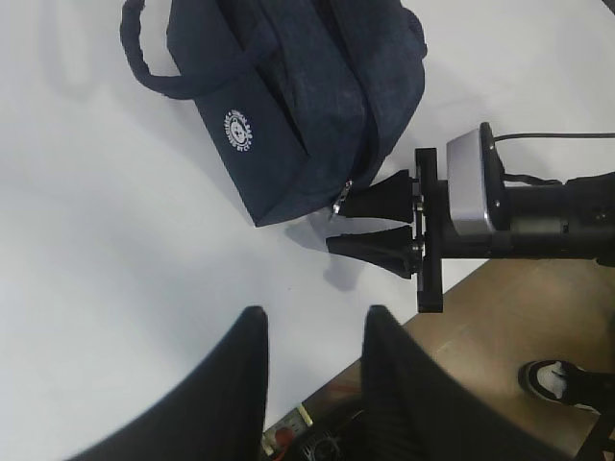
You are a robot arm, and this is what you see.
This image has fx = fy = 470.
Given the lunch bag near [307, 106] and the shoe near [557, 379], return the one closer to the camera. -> The lunch bag is closest.
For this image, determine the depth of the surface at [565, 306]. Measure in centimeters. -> That's 139.8 centimeters.
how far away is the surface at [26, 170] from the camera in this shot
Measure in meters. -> That's 0.413 meters.
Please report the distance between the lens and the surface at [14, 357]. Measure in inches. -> The camera is 14.1 inches from the surface at [14, 357].
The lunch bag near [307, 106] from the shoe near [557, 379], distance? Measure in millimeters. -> They're about 1238 millimeters apart.
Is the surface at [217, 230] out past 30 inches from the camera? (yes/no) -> no
